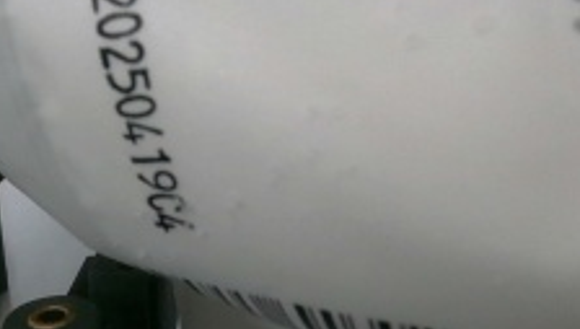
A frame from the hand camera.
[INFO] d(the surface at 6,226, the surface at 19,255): 1.5 in.
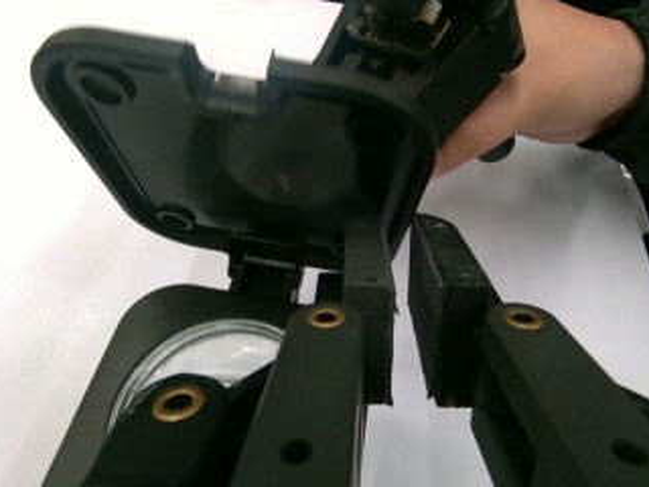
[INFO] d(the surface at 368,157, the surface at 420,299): 1.3 in.
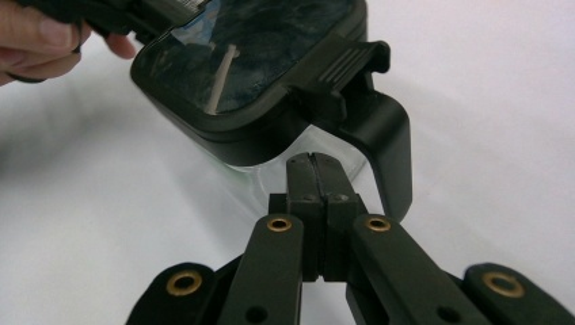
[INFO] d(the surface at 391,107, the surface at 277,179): 4.0 in.
